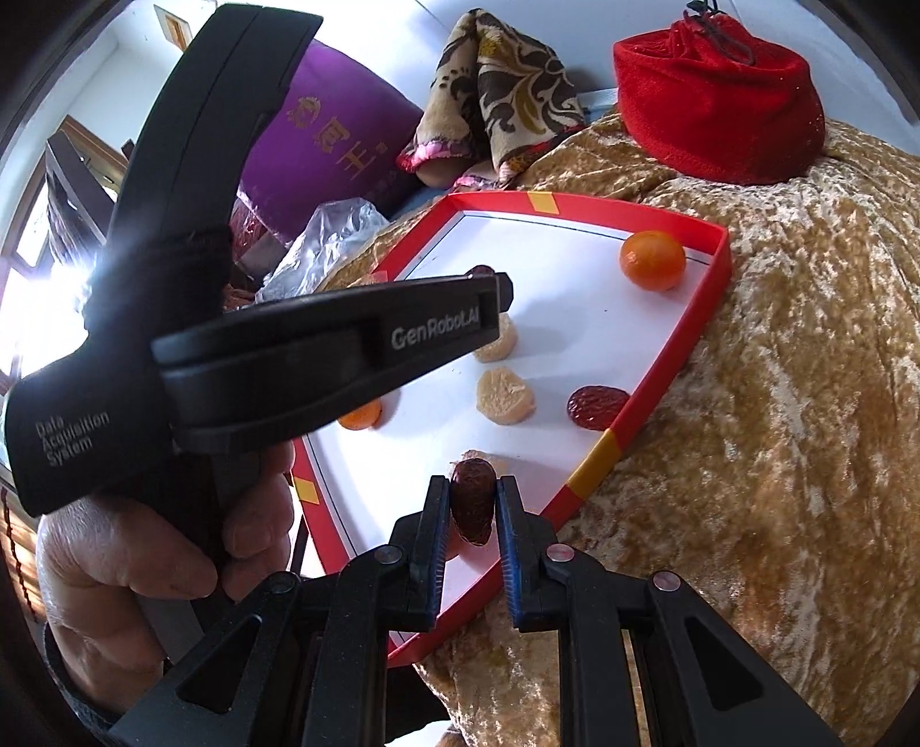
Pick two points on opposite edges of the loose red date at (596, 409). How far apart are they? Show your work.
Physical size ≈ 1.9 cm
Opposite edges: (591, 430), (602, 385)
Apparent size = √((602 − 591)² + (430 − 385)²) = 46 px
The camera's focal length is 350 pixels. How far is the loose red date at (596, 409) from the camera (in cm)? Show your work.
Depth = focal length × physical size / apparent size = 350 × 1.9 / 46 = 14.5 cm
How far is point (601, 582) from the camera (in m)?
0.066
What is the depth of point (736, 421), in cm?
11.5
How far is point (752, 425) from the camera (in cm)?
10.9
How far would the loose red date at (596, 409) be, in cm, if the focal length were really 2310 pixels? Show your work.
Depth = focal length × physical size / apparent size = 2310 × 1.9 / 46 = 95.4 cm
